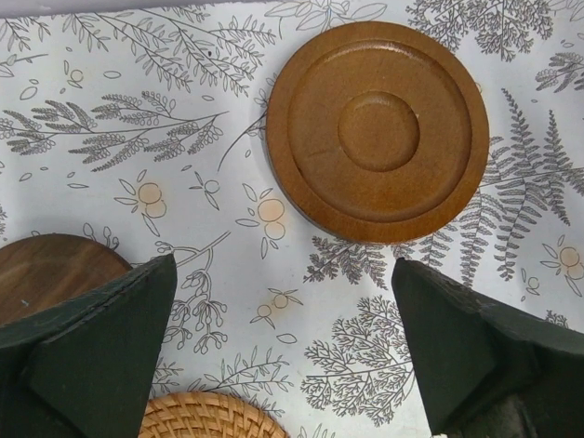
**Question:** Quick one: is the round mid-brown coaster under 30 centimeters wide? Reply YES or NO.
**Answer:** YES

